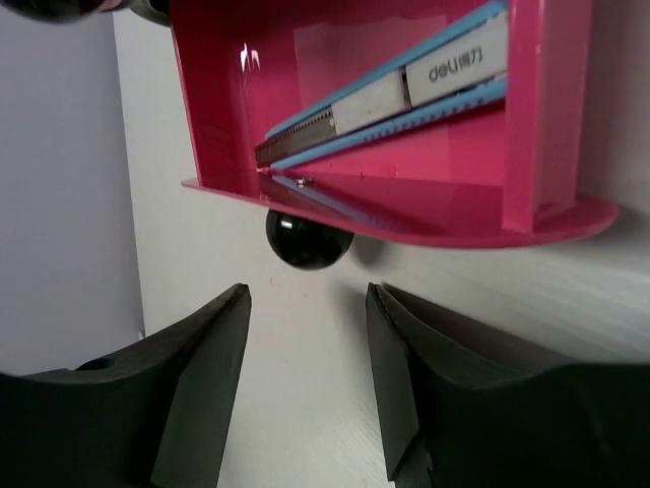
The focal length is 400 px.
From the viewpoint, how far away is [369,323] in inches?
5.67

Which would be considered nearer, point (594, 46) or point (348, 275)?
point (594, 46)

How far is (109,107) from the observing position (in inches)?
27.29

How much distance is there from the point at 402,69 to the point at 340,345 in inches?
4.54

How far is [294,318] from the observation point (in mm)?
211

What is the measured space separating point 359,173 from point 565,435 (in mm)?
114

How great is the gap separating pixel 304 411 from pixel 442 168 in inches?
6.24

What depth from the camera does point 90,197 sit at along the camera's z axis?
717 millimetres

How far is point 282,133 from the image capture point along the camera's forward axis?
6.57 inches

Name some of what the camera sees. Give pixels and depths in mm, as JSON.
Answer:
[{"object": "flat blue-and-white cutter", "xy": [406, 86], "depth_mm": 99}, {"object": "bottom drawer", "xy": [218, 112], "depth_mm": 194}]

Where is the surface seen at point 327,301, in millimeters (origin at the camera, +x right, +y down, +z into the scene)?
(1, 23, 180)

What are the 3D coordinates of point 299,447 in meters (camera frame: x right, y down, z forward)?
(-0.015, 0.113, 0.227)

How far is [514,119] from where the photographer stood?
0.060 meters

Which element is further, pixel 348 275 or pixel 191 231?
pixel 191 231

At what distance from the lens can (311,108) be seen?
14.3 cm

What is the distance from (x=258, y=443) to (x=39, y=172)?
0.639 meters

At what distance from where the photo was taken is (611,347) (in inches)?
3.26

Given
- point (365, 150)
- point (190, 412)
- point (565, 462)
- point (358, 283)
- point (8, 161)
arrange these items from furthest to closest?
point (8, 161), point (358, 283), point (365, 150), point (190, 412), point (565, 462)
